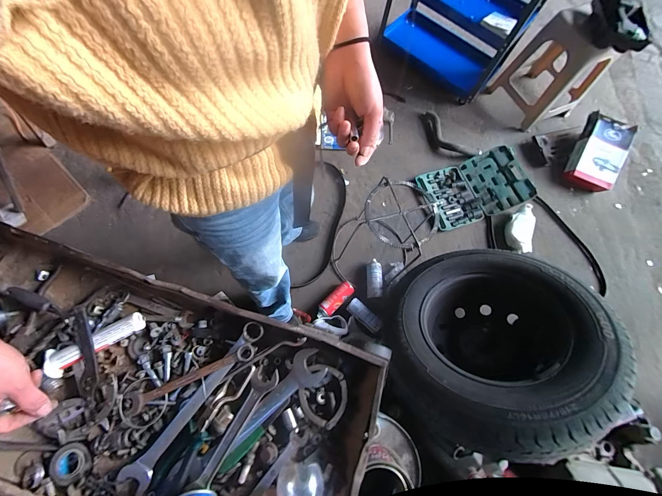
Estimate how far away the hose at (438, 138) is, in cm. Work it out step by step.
Edge pixels: (426, 111), (468, 157)
Physical span ≈ 33.6 cm
Apparent span = √((468 - 426)² + (157 - 111)²) = 62 px
Focal length ≈ 290 px
Distance from the camera = focal length · physical span / apparent span = 290 · 33.6 / 62 = 157.2 cm
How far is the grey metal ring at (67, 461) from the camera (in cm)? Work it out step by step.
Edge pixels: (50, 478), (88, 449)
Physical span ≈ 7.1 cm
Apparent span = √((88 - 50)² + (478 - 449)²) = 48 px
Distance from the camera = focal length · physical span / apparent span = 290 · 7.1 / 48 = 42.9 cm
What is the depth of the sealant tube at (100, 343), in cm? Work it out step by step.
Edge pixels: (42, 371), (140, 313)
Physical span ≈ 18.8 cm
Apparent span = √((140 - 42)² + (371 - 313)²) = 114 px
Distance from the camera = focal length · physical span / apparent span = 290 · 18.8 / 114 = 47.8 cm
